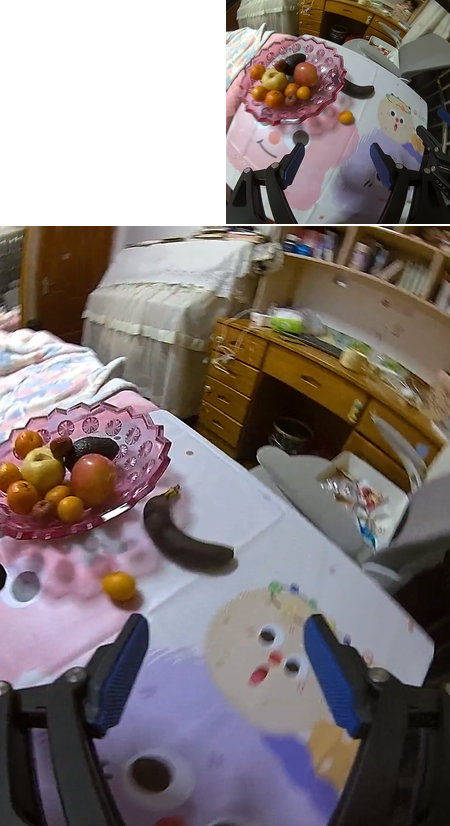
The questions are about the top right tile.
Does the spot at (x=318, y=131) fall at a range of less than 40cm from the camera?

Yes

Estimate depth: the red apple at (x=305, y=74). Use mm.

229mm

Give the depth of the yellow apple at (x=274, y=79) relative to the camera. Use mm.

210mm

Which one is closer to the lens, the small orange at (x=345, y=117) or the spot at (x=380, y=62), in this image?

The small orange at (x=345, y=117)

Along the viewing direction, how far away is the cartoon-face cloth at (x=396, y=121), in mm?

316mm

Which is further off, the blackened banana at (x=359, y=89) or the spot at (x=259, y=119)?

The blackened banana at (x=359, y=89)

